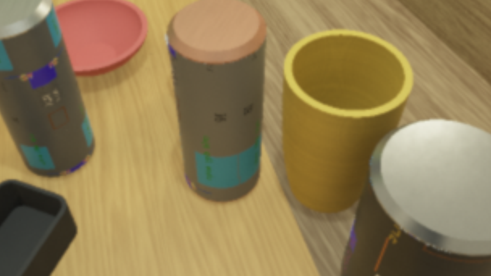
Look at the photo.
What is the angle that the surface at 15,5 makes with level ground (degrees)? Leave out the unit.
0
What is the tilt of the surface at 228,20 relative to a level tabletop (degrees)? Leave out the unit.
0
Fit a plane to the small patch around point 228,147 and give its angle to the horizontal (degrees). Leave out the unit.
90
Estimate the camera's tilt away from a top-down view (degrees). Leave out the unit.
40
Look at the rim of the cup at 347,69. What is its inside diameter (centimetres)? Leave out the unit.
6.1
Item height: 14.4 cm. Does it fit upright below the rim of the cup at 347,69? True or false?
false
